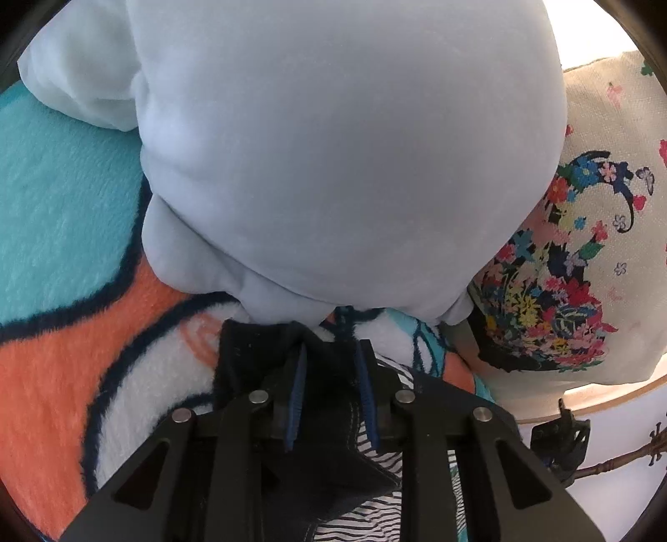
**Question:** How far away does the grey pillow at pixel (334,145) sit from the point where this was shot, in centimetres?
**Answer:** 5.4

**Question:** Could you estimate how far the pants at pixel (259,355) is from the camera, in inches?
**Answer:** 4.1

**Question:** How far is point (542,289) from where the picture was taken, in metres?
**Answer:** 0.124

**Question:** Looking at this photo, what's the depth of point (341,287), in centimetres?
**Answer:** 10.9

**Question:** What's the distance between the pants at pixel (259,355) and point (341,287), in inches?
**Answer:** 1.8

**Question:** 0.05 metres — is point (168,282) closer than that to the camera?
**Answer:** nope

